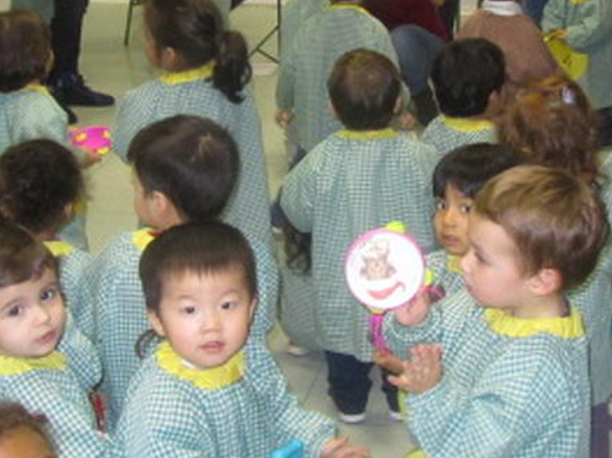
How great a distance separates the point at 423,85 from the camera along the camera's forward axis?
15.5 feet

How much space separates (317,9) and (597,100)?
145 cm

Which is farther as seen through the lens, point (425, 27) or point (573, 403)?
point (425, 27)

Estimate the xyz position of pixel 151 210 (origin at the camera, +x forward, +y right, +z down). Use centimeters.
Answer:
(232, -30, -4)

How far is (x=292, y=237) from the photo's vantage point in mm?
3282

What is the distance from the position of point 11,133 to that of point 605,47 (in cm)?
280

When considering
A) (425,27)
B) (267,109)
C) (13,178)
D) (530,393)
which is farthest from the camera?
(267,109)

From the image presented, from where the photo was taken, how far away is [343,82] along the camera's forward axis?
2.80 metres

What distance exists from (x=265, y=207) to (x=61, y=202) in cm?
107

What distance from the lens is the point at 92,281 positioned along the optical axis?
92.8 inches

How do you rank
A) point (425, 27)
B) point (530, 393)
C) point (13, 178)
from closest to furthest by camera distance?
point (530, 393), point (13, 178), point (425, 27)

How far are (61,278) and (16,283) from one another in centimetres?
45

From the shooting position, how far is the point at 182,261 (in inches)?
71.4

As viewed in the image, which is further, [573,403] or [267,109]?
[267,109]

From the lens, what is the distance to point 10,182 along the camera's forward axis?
91.3 inches

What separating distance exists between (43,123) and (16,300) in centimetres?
126

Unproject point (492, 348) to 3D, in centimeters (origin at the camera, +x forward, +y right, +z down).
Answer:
(188, 30, 19)

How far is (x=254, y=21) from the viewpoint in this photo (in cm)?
795

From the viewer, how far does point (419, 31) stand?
462cm

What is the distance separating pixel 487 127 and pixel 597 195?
936mm

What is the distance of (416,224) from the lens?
2.90 m

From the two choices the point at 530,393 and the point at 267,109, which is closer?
the point at 530,393

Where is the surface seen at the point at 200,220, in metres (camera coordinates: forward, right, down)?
(2.23, -0.20, -0.02)
